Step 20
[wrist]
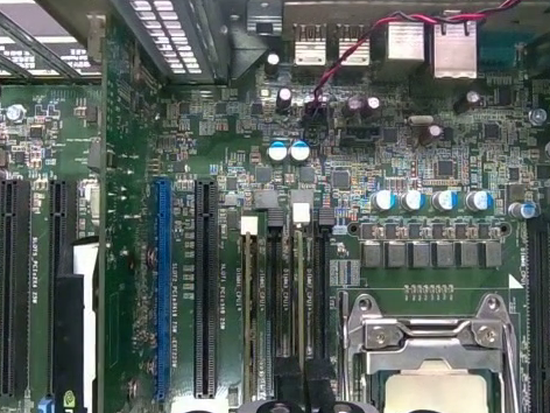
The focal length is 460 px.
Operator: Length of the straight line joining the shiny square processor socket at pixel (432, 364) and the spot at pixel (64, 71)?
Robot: A string stretched from the shiny square processor socket at pixel (432, 364) to the spot at pixel (64, 71) would measure 19 cm.
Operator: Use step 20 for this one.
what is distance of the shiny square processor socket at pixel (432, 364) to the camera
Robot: The shiny square processor socket at pixel (432, 364) sits 19 cm from the camera.
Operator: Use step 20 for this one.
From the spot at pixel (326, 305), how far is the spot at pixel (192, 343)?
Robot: The spot at pixel (326, 305) and the spot at pixel (192, 343) sit about 6 cm from each other.
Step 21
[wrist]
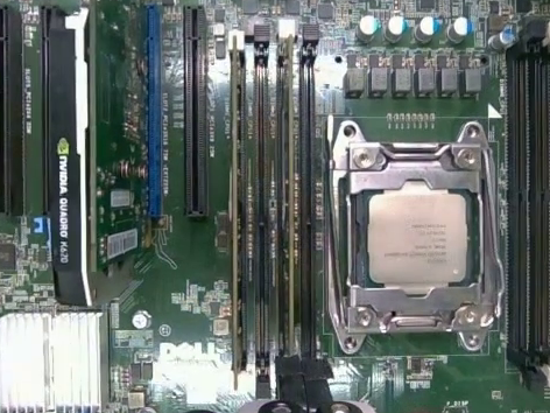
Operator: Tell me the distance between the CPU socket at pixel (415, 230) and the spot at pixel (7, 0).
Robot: The straight-line distance between the CPU socket at pixel (415, 230) and the spot at pixel (7, 0) is 21 cm.
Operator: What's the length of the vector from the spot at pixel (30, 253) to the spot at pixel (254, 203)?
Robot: Between the spot at pixel (30, 253) and the spot at pixel (254, 203), the distance is 10 cm.
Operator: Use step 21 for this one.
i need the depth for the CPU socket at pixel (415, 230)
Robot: The distance between the lens and the CPU socket at pixel (415, 230) is 20 cm.
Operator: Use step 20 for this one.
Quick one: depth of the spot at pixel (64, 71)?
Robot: Along the camera's viewing axis, the spot at pixel (64, 71) is 19 cm out.
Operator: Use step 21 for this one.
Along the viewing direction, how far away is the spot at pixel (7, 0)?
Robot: The distance between the lens and the spot at pixel (7, 0) is 20 cm.
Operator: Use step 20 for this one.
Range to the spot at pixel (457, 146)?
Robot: From where the picture was taken, the spot at pixel (457, 146) is about 20 cm away.
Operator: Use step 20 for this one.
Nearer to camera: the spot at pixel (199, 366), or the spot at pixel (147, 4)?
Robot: Out of the spot at pixel (199, 366) and the spot at pixel (147, 4), closest to the camera is the spot at pixel (147, 4).
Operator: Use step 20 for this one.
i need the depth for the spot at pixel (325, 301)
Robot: Seen from the camera, the spot at pixel (325, 301) lies at a depth of 20 cm.
